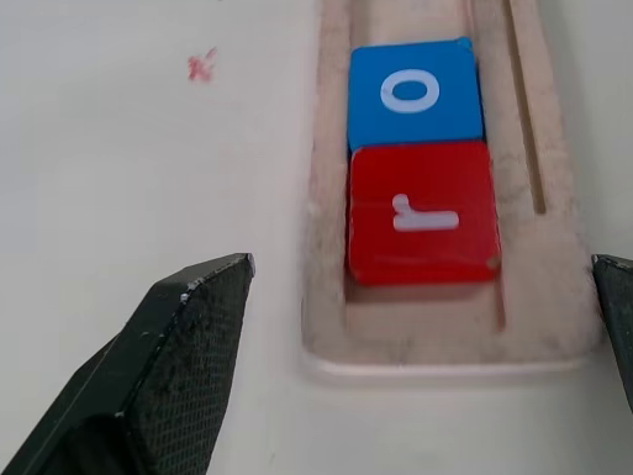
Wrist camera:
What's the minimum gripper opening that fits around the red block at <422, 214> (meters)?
0.030m
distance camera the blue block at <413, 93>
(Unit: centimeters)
11.7cm
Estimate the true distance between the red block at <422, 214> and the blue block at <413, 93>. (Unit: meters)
0.033m
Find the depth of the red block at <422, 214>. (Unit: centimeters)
10.3cm
